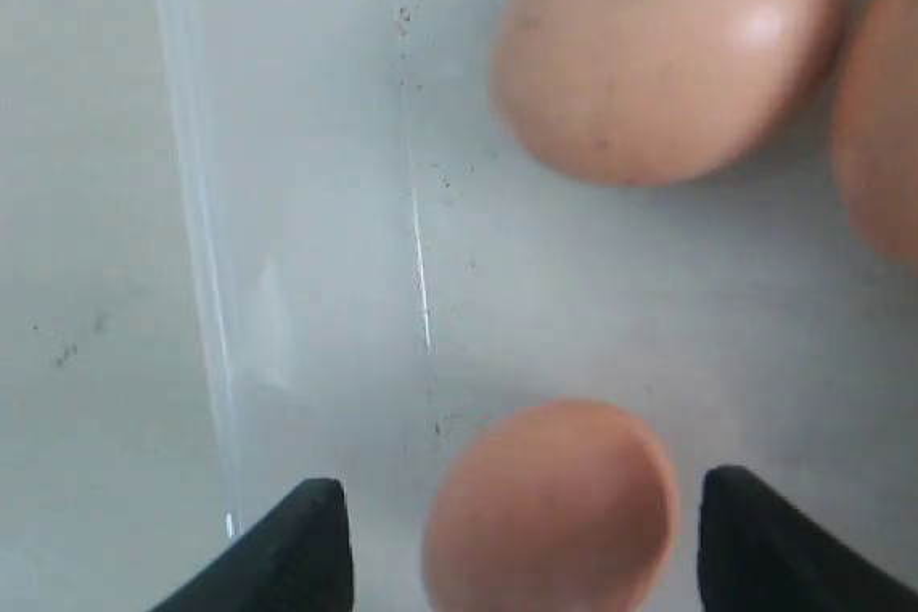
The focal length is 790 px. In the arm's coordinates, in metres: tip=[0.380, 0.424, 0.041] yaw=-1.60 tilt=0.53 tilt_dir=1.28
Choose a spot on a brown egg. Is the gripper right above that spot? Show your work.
Brown egg: at (547, 527)
Going straight down, the gripper lands at: (574, 485)
Offset right in the picture ≈ -0.003 m
Offset up in the picture ≈ -0.006 m
Picture right, in the arm's axes = (cos(yaw), sin(yaw)) = (cos(-1.60), sin(-1.60)) = (-0.029, -1.000)
Picture up, in the arm's axes = (-sin(yaw), cos(yaw)) = (1.000, -0.029)
Move = offset right × picture right + offset up × picture up = -0.003 × (-0.029, -1.000) + (-0.006) × (1.000, -0.029) = (-0.006, 0.003) m
Target = tip + move = (0.380, 0.424) + (-0.006, 0.003) = (0.374, 0.427) m
Distance to move = √((-0.006)² + 0.003²) = 0.007 m
Lined up (within 0.02 m)? 0.007 < 0.02, so yes
